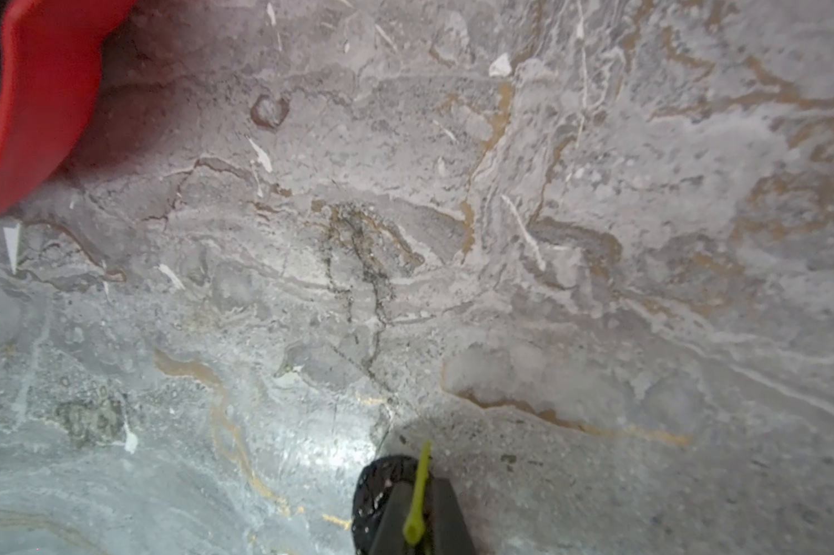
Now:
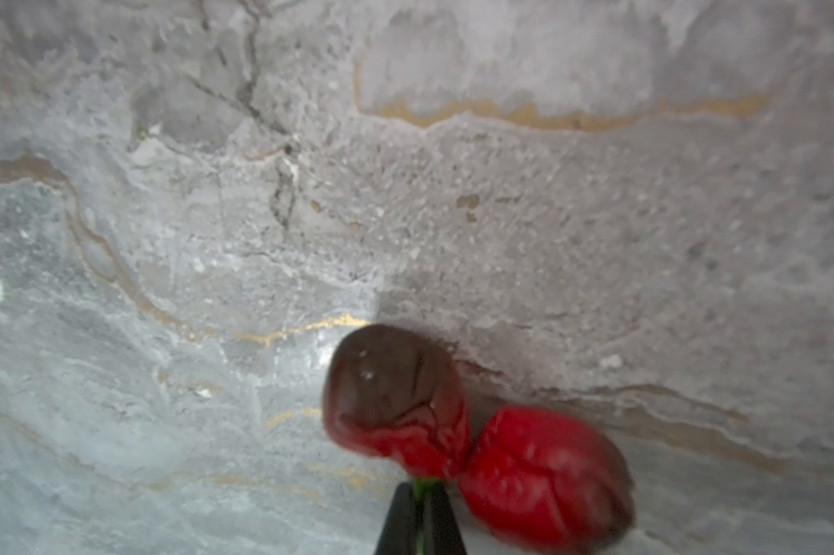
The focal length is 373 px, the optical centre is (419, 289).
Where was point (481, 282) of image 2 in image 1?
[513, 513]
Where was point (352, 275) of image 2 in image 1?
hidden
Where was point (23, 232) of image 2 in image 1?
[171, 409]
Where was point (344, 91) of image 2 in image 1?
[434, 376]
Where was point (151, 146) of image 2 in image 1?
[291, 377]
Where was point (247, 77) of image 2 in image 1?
[371, 354]
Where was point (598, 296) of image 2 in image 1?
[594, 537]
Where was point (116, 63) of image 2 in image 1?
[281, 325]
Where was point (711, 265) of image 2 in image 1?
[667, 531]
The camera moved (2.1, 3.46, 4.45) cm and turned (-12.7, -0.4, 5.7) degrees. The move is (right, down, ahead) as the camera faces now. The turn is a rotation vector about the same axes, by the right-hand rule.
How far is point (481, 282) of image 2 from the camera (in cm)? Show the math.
Match in image 1: (513, 513)
Lens distortion: small, but non-square pixels can throw off triangulation
Depth by eye ≈ 7.6 cm
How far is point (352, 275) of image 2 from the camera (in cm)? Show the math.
Match in image 1: hidden, so can't triangulate
Depth by eye ≈ 8.3 cm
